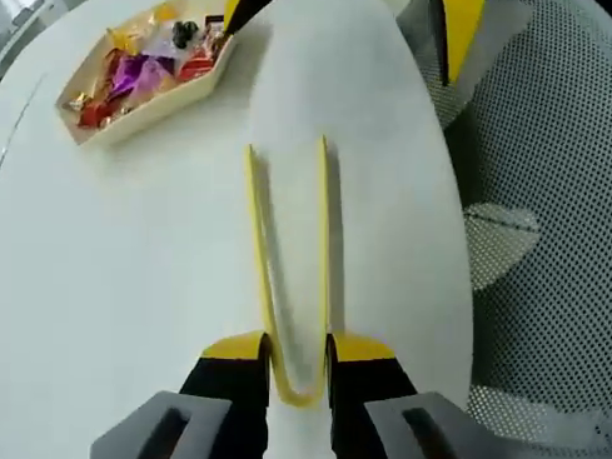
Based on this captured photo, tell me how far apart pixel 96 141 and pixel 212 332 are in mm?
154

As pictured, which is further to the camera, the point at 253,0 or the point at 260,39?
the point at 260,39

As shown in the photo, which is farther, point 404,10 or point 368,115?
point 404,10

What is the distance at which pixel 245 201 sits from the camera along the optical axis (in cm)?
15.3

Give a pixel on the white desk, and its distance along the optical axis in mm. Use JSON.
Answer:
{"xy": [99, 287], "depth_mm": 140}

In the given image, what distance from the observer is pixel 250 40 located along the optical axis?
19.5cm

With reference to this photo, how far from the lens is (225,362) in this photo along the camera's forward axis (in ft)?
0.267

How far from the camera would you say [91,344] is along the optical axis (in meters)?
0.129

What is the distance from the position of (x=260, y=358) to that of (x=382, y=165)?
12.8cm

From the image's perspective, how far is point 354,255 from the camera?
14.4 centimetres

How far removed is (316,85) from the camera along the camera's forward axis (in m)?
0.176

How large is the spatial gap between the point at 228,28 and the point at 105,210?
0.496 feet

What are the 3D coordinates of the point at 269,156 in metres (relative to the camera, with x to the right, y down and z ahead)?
(-0.023, -0.046, 0.161)

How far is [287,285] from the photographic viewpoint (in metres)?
0.141

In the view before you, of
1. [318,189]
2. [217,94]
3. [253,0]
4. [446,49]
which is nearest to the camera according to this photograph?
[446,49]

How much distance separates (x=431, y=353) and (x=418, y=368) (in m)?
0.011

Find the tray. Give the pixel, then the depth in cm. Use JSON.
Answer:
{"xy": [143, 110], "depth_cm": 13.9}

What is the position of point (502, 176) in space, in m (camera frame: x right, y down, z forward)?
(0.150, -0.038, 0.157)

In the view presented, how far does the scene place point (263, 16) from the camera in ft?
0.679
